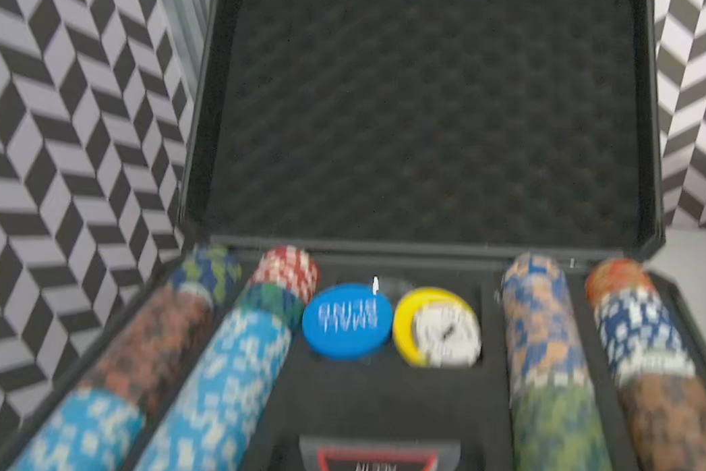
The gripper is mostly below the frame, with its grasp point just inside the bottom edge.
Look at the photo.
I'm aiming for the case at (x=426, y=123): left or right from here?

right

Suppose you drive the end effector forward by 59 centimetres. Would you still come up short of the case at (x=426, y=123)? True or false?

false

